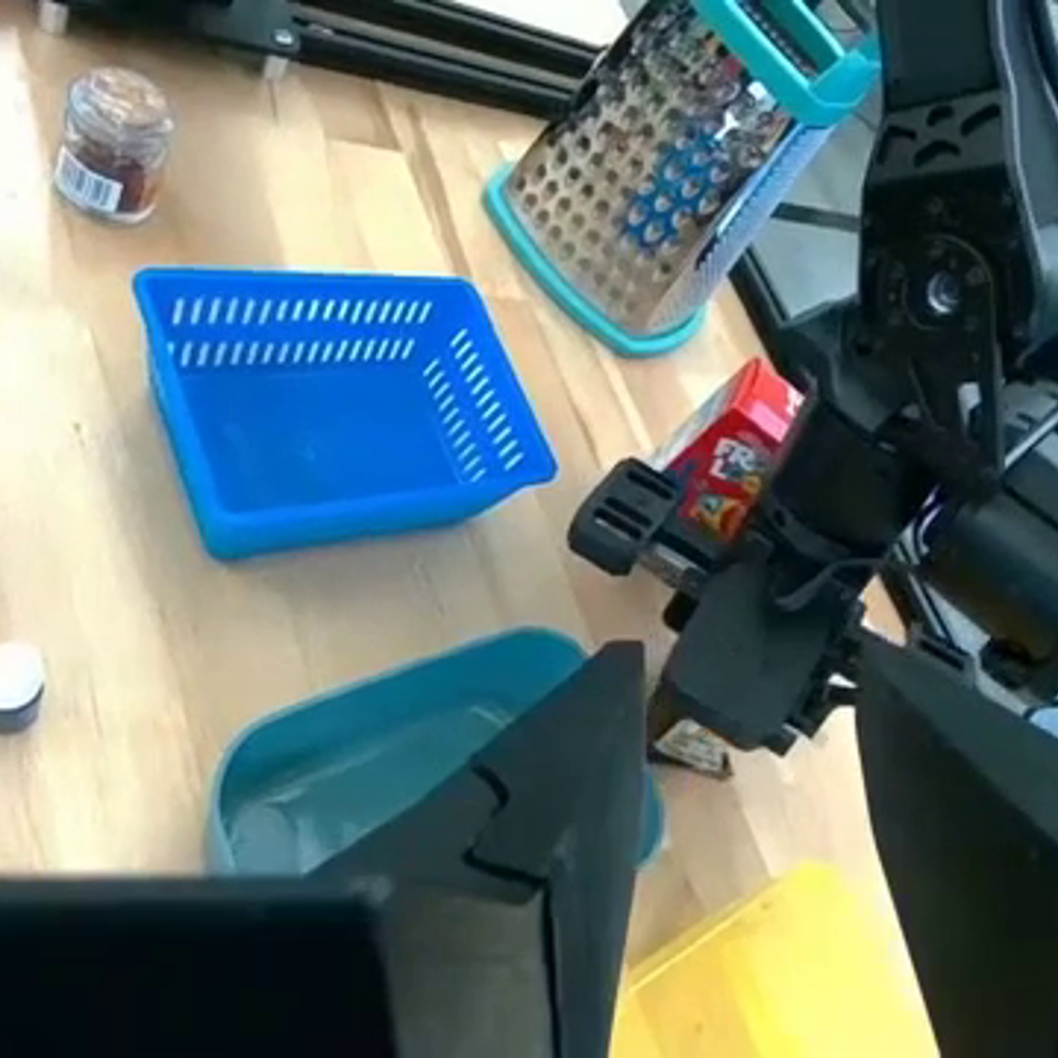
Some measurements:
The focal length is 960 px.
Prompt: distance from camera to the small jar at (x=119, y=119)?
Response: That's 39.3 cm.

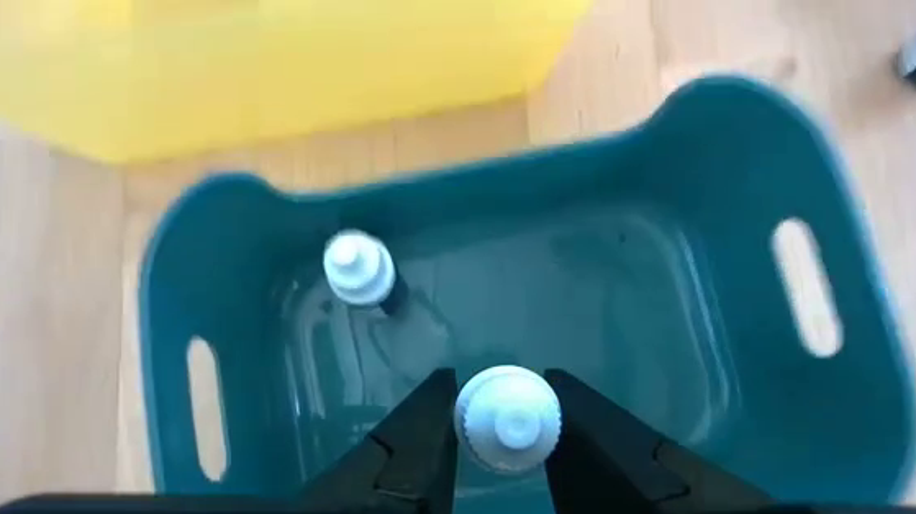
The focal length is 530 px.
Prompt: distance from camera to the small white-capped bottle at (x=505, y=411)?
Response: That's 8.1 cm.

